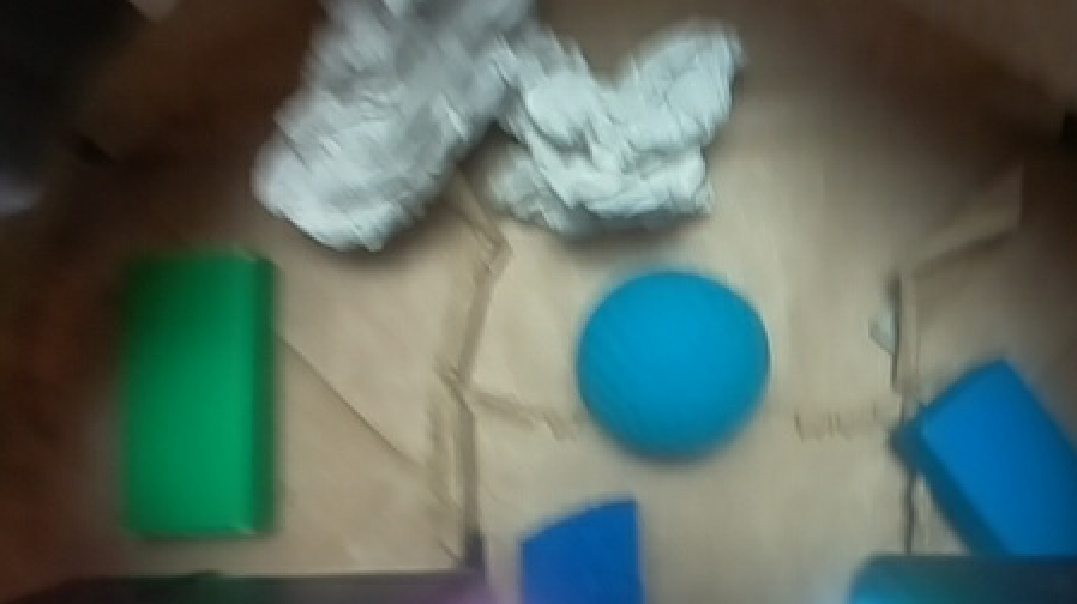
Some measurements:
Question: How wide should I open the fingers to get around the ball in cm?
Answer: About 4.0 cm

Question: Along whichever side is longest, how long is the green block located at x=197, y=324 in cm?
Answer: About 6.2 cm

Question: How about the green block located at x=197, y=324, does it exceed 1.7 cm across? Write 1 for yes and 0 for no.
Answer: 1

